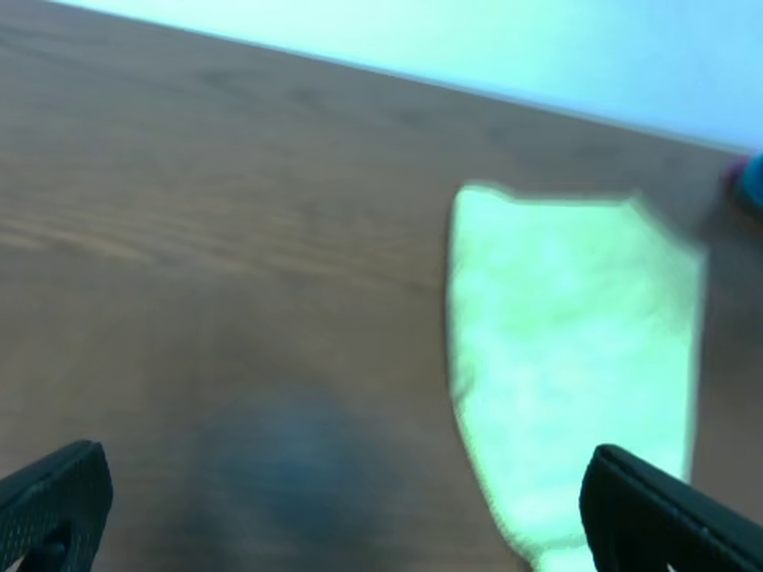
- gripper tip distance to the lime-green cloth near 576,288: 35.4 centimeters
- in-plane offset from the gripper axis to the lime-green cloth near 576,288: right: 18.2 centimeters, down: 10.4 centimeters
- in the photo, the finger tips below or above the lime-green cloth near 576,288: below
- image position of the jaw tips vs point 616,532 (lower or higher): higher
